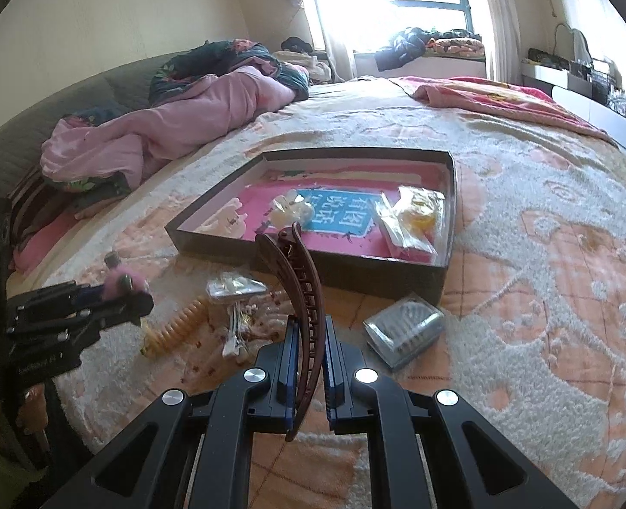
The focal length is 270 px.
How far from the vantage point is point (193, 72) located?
38.77 inches

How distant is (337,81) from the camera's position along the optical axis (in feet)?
7.010

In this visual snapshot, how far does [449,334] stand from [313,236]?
163mm

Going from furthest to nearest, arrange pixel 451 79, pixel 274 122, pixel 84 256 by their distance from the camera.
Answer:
pixel 451 79, pixel 274 122, pixel 84 256

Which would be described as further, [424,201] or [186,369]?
[424,201]

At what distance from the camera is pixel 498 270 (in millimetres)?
187

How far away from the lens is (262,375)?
0.075 meters

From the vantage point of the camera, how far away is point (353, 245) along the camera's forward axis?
0.809 feet

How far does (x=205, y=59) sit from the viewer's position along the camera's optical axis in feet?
3.208

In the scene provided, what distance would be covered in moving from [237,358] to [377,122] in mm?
596

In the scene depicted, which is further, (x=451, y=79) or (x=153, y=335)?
(x=451, y=79)

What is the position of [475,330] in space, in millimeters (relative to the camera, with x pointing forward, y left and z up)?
(150, -111, -51)

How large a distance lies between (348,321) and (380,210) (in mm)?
113

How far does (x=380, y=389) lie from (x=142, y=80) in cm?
179.0

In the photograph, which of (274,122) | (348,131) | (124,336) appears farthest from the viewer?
(274,122)

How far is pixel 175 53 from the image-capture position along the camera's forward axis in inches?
53.80

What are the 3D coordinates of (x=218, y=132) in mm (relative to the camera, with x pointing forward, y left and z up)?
(771, 311, 404)

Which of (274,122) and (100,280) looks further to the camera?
(274,122)

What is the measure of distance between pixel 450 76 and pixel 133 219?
2.850 meters

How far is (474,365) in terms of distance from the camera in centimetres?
13.0

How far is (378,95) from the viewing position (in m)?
0.881

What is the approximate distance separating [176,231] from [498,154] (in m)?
0.514

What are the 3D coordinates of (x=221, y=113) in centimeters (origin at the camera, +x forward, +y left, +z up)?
(74.7, 29.8, 46.4)
